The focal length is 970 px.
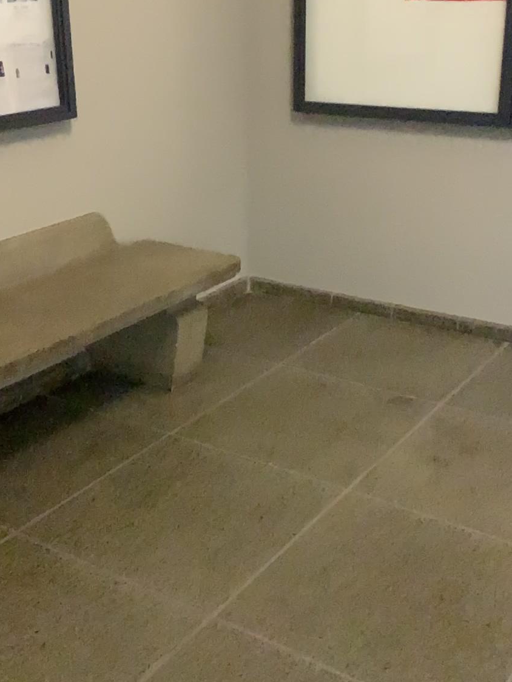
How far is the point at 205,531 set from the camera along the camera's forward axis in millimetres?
2710

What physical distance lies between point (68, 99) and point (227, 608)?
188 centimetres

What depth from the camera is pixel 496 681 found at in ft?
7.01

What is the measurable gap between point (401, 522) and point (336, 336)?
141cm

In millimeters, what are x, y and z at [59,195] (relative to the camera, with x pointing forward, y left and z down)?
(3488, 715, -530)

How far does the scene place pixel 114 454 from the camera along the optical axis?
3115 millimetres

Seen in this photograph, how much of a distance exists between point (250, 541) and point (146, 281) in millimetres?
1091

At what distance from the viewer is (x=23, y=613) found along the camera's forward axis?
2.38 metres

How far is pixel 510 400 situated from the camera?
3.45 m

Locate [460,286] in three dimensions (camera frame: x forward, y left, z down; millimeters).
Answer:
(4023, -851, -228)

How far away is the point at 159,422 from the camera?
3.31 meters

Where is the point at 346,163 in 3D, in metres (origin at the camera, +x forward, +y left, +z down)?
(4.14, -0.39, -0.77)

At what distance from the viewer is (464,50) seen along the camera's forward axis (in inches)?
145

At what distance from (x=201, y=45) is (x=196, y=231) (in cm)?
80

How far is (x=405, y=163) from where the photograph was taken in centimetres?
398

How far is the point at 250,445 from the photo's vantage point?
3166 millimetres
